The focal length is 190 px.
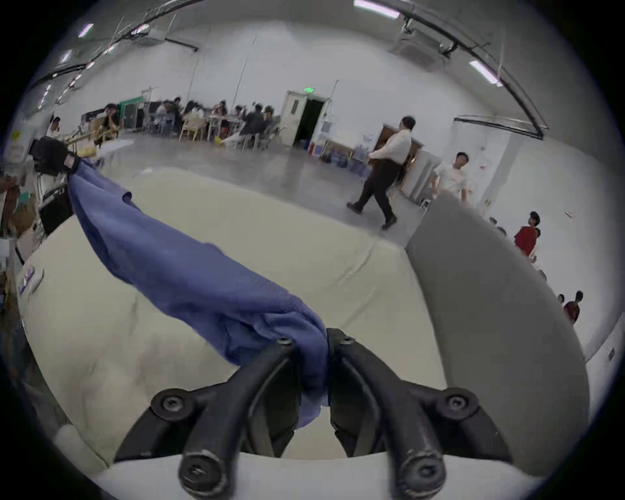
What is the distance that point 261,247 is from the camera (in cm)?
69.2

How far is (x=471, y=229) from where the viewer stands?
25.27 inches

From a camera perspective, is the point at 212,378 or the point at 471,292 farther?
the point at 471,292

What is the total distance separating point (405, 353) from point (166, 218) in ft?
3.47

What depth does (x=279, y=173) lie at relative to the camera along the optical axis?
2.84m

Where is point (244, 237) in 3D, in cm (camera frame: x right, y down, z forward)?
(-26.9, -5.3, 70.2)

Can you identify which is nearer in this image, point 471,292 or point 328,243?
point 471,292

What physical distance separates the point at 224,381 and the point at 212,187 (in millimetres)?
968

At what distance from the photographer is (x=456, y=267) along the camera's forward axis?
0.68 meters

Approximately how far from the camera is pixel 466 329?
50.2cm

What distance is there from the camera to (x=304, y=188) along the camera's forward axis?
2.68 m

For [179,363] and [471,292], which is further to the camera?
[471,292]

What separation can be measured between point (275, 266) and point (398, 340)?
506mm

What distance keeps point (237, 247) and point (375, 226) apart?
2178 mm

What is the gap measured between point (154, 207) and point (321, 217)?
879 millimetres

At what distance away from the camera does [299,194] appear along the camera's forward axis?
2458 millimetres

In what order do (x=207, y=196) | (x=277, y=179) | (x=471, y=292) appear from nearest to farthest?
(x=471, y=292) < (x=207, y=196) < (x=277, y=179)

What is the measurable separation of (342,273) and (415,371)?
45.9cm

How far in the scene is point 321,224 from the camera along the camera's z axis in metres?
0.97

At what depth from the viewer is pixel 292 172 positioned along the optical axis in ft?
10.24

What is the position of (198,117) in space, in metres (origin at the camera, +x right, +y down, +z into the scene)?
(-2.956, -3.448, 3.352)

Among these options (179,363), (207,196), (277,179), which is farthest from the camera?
(277,179)

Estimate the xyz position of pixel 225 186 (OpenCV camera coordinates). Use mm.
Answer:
(-519, -383, 980)
